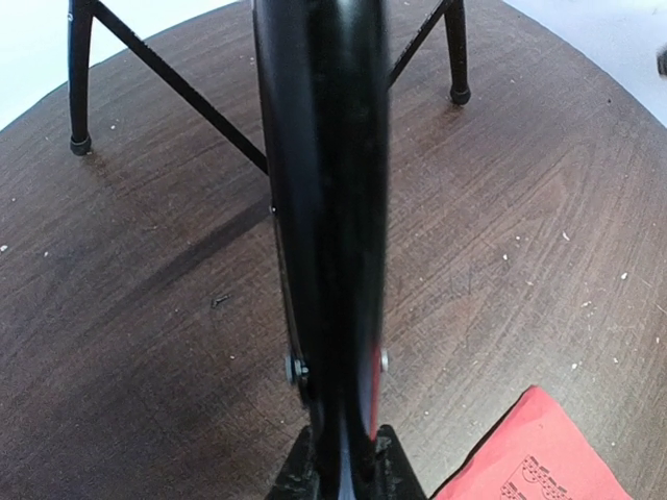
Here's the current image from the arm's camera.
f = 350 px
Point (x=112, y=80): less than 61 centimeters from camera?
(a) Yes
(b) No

(a) Yes

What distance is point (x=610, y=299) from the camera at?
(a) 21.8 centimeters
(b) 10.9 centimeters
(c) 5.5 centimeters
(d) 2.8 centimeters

(a) 21.8 centimeters

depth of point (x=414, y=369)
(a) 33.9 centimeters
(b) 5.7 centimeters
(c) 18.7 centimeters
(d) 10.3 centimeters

(c) 18.7 centimeters

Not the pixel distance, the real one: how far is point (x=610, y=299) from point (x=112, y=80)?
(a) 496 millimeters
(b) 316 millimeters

(a) 496 millimeters

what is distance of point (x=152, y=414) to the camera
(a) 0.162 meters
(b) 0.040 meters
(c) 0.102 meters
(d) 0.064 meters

(a) 0.162 meters

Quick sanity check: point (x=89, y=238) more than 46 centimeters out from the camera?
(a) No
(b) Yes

(a) No

